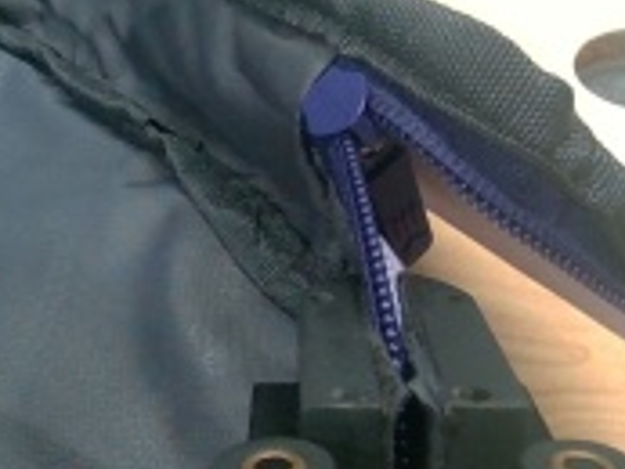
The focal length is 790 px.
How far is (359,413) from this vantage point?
0.08 meters

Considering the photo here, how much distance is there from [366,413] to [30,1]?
19.7cm

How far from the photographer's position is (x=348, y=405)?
7.7 cm

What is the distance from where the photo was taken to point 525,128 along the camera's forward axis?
127 mm

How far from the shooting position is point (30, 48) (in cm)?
22.7

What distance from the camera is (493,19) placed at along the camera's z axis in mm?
325

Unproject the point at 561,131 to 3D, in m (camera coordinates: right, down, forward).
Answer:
(0.040, -0.016, 0.126)

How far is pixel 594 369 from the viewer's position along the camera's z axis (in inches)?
8.32

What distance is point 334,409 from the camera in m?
0.08

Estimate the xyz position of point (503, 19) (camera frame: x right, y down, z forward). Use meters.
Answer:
(0.077, -0.086, 0.325)

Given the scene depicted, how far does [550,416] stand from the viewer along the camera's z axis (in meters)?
0.20
